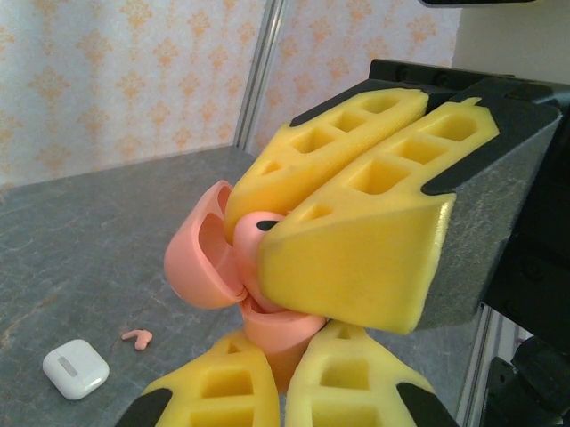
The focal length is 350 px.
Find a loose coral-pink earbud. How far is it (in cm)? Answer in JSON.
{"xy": [141, 335], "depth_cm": 40.0}
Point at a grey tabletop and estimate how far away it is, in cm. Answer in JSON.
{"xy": [80, 258], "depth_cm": 48.2}
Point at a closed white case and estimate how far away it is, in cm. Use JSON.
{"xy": [76, 367], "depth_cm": 34.1}
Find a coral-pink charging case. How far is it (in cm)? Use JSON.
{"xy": [200, 262], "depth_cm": 7.2}
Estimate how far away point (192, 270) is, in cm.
7.2
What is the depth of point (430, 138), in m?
0.08
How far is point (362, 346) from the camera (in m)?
0.07
